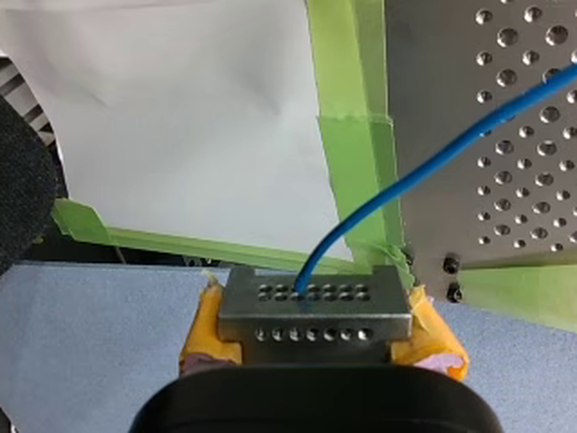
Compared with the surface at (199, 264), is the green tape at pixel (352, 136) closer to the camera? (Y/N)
Y
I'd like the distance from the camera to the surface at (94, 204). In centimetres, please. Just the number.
49
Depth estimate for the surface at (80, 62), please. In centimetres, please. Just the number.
38
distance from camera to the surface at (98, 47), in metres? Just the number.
0.37
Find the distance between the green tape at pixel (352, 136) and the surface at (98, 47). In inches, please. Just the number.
7
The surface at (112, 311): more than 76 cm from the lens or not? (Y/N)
N
